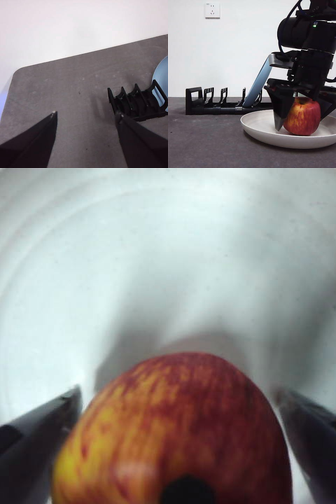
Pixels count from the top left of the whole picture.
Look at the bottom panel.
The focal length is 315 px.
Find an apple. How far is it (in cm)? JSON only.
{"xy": [177, 427], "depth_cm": 7.8}
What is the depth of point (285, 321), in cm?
12.9
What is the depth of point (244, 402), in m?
0.090
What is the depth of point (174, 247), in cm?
12.4
